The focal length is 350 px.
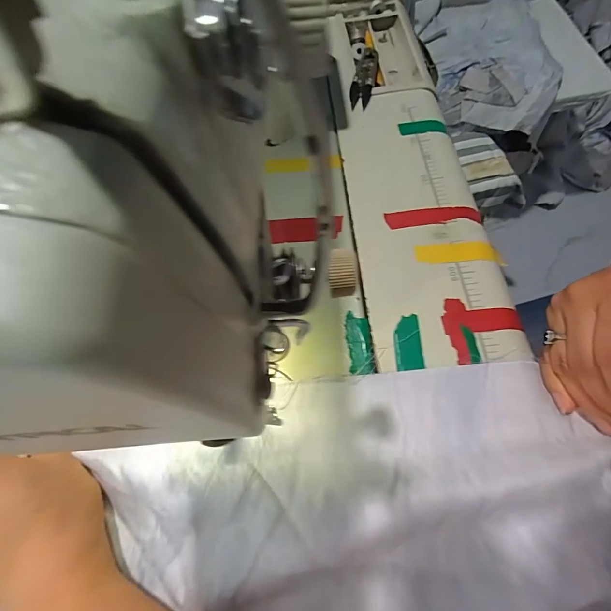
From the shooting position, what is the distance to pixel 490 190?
705mm

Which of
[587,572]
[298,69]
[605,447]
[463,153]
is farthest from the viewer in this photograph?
[463,153]

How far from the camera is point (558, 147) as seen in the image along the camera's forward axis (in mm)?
1111

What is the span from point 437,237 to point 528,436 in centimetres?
15.8

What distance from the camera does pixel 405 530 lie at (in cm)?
18.9

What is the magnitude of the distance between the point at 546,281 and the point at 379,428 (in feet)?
3.49

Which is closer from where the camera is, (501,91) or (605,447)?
(605,447)

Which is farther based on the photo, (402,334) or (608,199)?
(608,199)

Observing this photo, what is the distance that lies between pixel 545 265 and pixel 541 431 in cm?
103.5

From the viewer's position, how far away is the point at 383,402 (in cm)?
23.3

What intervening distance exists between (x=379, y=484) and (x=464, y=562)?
0.193 ft

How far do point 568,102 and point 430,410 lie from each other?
95.3 cm

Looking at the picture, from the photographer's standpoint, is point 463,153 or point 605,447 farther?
point 463,153

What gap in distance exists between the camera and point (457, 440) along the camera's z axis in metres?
0.21

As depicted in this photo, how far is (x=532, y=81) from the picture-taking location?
79.8cm

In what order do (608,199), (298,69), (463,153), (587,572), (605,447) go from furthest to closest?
1. (608,199)
2. (463,153)
3. (298,69)
4. (605,447)
5. (587,572)

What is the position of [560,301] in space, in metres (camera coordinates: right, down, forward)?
(0.166, -0.003, 0.224)

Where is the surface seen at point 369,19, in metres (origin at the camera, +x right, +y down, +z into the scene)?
(0.081, -0.364, 0.439)

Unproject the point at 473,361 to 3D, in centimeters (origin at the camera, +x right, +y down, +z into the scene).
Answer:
(11.6, 3.9, 23.9)

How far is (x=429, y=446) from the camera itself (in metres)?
0.21

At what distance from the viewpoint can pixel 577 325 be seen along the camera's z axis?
209 mm

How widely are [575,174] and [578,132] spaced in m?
0.13

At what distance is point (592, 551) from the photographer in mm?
178
